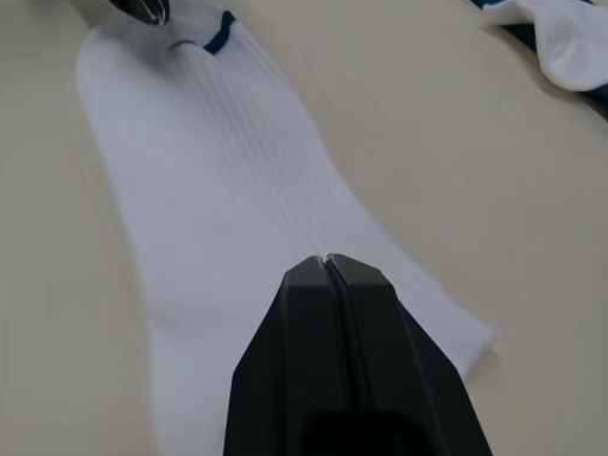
Estimate depth: the spot at pixel (153, 2). Round it. Tell me briefly. -> Roughly 17 centimeters.
Report the depth value at the spot at pixel (233, 6). Round it. Tell me briefly. -> Approximately 24 centimeters.
How far is the spot at pixel (434, 221) from me, looking through this camera? Round it. Answer in a sentence. -> Its depth is about 18 centimeters.
For this image, determine the depth of the spot at pixel (371, 380). Round it. Tell me briefly. -> Around 6 centimeters.
Depth estimate for the spot at pixel (315, 103), please. Round it. Tell me briefly. -> About 20 centimeters from the camera.
